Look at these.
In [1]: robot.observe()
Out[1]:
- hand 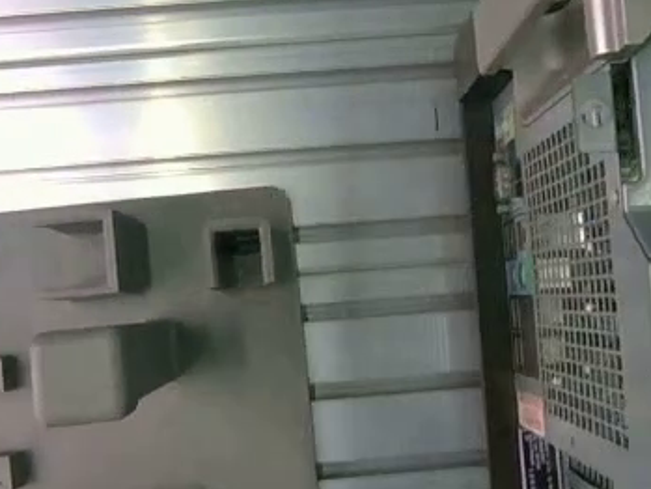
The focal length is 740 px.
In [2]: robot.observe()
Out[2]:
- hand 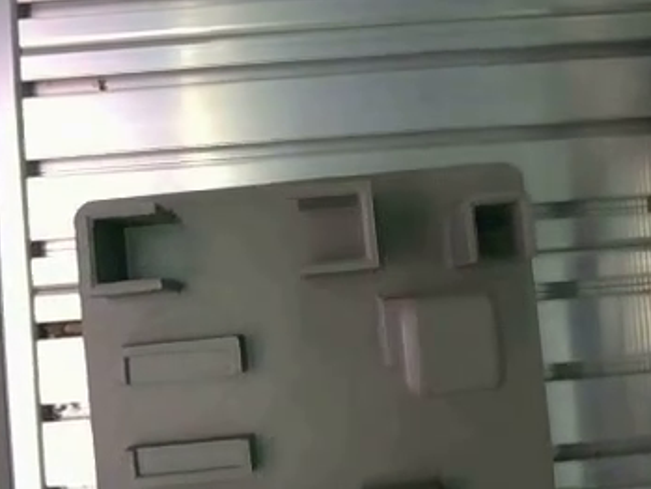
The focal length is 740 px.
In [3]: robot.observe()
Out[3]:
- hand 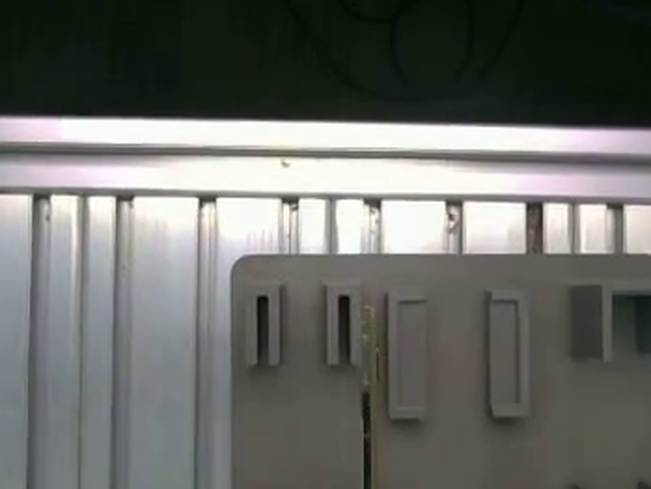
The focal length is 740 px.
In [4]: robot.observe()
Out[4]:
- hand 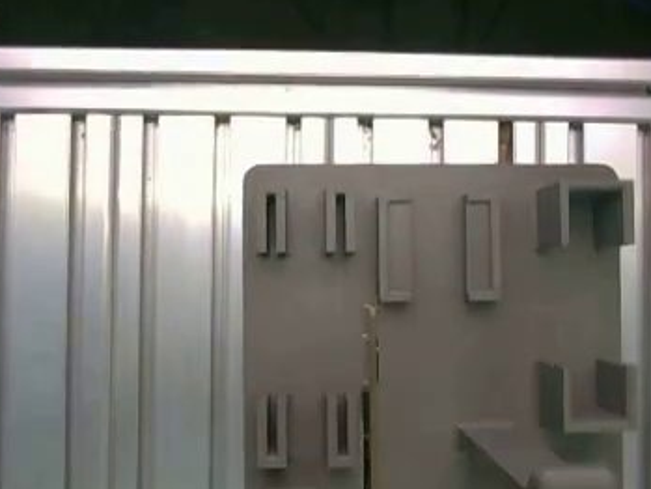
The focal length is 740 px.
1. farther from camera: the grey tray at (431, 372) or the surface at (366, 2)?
surface at (366, 2)
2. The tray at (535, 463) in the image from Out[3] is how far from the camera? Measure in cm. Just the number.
34.6
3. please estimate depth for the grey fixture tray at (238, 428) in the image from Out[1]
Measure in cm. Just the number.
36.1
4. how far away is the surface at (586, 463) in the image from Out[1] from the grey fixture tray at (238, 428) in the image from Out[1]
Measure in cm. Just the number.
16.9
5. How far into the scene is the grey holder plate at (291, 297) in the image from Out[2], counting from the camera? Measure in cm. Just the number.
35.3
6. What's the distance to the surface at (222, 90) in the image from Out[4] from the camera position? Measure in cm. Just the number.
41.9
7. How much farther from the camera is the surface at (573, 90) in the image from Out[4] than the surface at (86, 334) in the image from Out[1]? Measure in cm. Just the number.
20.1
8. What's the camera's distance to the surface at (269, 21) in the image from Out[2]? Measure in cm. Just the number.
37.2
